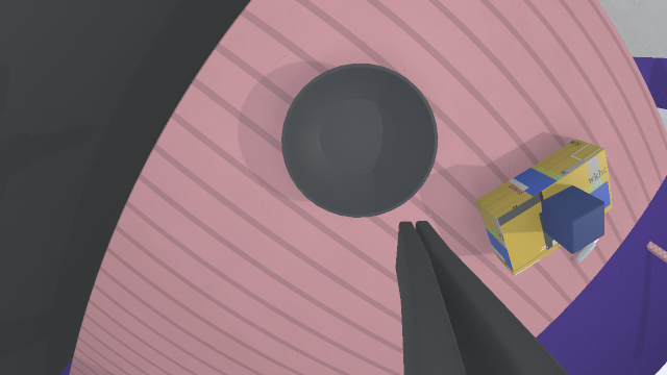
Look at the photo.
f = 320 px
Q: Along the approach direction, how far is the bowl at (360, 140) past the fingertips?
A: Approx. 0.192 meters
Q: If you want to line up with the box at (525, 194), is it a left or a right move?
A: Right
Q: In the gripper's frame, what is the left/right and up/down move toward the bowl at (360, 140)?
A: Left 0.005 meters, then up 0.009 meters
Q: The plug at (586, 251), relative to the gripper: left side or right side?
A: Right
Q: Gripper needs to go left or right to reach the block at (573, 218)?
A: Right
